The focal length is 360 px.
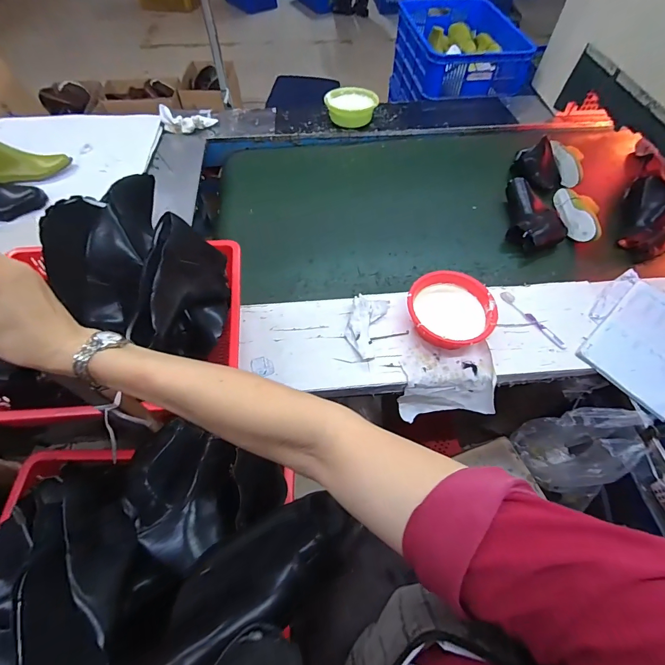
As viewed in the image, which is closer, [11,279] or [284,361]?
[11,279]

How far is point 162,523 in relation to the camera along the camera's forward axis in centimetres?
48.5

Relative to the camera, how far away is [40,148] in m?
1.124

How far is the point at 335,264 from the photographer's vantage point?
0.977 m

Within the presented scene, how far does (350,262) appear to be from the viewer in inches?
38.86

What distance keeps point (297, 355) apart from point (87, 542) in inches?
18.56

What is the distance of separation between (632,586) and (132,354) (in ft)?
1.178

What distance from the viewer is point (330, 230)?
106.1 cm

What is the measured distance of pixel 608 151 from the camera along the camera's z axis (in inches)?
51.30

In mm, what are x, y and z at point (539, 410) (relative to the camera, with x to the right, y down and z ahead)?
(779, 293, 1337)

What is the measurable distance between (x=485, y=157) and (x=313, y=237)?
0.722 metres

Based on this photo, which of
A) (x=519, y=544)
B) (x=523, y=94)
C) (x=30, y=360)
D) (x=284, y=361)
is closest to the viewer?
(x=519, y=544)

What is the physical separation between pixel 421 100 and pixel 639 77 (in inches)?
29.49

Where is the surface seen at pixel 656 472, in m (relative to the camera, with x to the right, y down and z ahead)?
(0.654, 0.284, 0.718)

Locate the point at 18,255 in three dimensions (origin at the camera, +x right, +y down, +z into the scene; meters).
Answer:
(-0.637, -0.157, 0.721)

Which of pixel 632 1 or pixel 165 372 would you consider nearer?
pixel 165 372

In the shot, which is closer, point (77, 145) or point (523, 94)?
point (77, 145)

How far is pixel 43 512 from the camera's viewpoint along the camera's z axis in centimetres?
43.8

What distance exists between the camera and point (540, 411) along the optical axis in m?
1.334

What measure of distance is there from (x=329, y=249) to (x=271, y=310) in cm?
27.4

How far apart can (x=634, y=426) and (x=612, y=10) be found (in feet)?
4.078

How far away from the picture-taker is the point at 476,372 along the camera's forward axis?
78.1 centimetres

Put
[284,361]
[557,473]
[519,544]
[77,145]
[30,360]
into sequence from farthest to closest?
[77,145]
[557,473]
[284,361]
[30,360]
[519,544]
